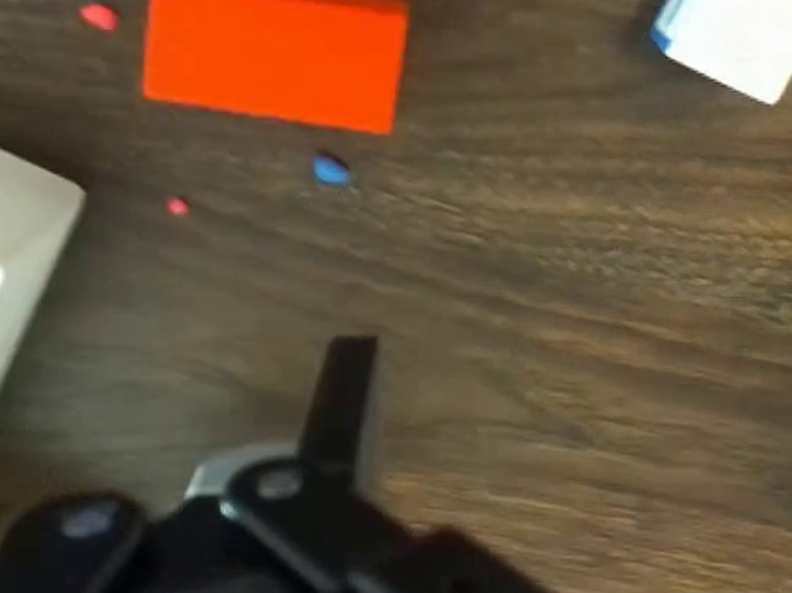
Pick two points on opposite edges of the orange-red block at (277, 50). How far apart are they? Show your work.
Physical span ≈ 6.2 cm
Endpoints: (148, 29), (400, 70)
Span in the image = √((400 - 148)² + (70 - 29)²) = 255 px
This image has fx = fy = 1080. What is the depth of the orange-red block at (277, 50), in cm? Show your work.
Distance = focal length · physical span / span in the image = 1080 · 6.2 / 255 = 26.3 cm
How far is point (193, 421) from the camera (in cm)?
32.0
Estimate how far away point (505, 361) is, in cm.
31.8
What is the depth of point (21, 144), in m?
0.30
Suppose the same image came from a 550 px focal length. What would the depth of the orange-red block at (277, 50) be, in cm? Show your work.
Distance = focal length · physical span / span in the image = 550 · 6.2 / 255 = 13.4 cm
